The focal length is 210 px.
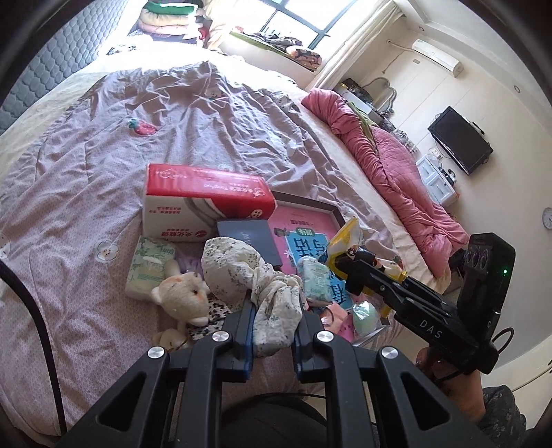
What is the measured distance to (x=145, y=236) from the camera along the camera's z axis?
23.5cm

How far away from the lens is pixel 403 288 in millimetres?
151

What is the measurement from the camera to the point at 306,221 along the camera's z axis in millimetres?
436

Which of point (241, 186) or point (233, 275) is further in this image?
point (241, 186)

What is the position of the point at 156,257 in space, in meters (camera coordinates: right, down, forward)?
(-0.138, 0.020, 0.223)

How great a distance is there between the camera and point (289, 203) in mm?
424

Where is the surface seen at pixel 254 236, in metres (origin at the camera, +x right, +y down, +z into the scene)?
(-0.025, -0.007, 0.271)

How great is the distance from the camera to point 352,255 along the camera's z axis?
199 millimetres

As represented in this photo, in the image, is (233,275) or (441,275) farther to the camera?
(441,275)

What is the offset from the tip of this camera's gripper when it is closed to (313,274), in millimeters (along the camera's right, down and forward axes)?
(61, 16, 193)

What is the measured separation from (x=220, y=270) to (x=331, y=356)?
7.6 cm

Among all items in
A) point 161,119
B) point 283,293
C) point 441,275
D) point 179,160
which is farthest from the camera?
point 441,275

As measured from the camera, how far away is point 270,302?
0.326 ft

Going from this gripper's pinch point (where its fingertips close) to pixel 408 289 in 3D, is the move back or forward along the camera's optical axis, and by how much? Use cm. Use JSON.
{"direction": "forward", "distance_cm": 6.2}

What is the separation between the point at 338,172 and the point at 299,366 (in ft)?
2.358

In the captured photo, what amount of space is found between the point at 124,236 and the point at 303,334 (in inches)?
10.35

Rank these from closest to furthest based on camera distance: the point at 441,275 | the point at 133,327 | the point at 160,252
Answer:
the point at 133,327 → the point at 160,252 → the point at 441,275

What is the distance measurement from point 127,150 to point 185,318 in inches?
13.19

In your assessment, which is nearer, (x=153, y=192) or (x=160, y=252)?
(x=153, y=192)

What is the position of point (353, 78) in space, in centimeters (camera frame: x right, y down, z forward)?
(126.1, -259.7, 246.7)

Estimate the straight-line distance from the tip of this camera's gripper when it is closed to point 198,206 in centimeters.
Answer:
15.9

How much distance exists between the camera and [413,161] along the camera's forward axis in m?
1.061

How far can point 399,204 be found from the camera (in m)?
0.826

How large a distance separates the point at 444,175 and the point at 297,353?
247.7 centimetres

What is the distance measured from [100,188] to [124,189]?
41 millimetres

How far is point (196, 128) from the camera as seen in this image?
415 millimetres

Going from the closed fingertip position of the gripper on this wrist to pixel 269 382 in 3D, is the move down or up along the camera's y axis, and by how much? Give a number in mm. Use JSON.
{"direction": "down", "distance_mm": 153}
